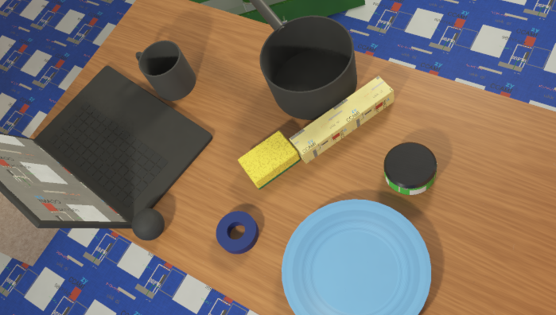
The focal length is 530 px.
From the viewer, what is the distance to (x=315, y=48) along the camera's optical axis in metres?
1.055

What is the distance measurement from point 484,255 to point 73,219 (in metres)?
0.645

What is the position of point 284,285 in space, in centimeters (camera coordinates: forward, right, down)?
(83.2, 1.0, 20.2)

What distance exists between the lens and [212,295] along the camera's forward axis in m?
1.707

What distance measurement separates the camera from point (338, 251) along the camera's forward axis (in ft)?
2.815

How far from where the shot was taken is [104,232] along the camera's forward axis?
190.5 cm

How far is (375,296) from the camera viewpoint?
0.813m

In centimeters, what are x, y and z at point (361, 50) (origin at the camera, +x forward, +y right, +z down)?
(201.6, 31.8, -40.7)

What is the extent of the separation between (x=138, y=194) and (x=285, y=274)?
1.074 feet

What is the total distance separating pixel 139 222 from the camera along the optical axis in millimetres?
905

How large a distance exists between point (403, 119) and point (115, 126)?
56.6 cm

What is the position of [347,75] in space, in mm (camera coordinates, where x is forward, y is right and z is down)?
(923, 122, -143)

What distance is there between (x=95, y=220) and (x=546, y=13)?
1745 mm

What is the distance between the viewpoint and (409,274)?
0.811 metres

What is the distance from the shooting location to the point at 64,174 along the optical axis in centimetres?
100.7

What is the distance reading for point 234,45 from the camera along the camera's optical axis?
111.3 centimetres
